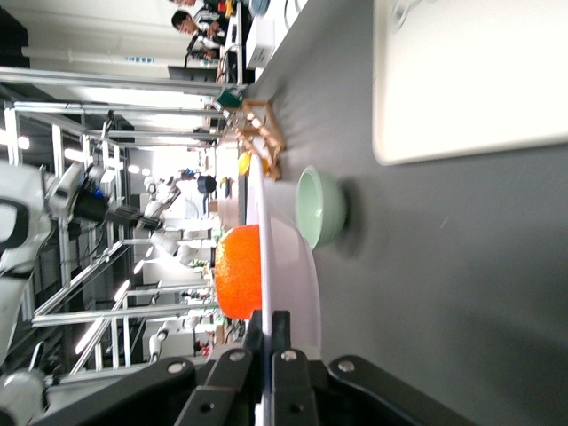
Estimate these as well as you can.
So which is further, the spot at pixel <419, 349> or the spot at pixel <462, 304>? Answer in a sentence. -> Checking the spot at pixel <419, 349> against the spot at pixel <462, 304>, the farther from the camera turns out to be the spot at pixel <419, 349>.
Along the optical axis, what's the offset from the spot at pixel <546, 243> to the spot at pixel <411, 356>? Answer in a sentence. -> Compared with the spot at pixel <546, 243>, the spot at pixel <411, 356> is farther from the lens by 15.3 cm.
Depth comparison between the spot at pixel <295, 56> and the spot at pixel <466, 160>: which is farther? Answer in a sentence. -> In terms of distance to the camera, between the spot at pixel <295, 56> and the spot at pixel <466, 160> the larger belongs to the spot at pixel <295, 56>.
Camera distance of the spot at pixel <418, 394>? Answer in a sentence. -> Looking through the camera, the spot at pixel <418, 394> is about 9.8 cm away.
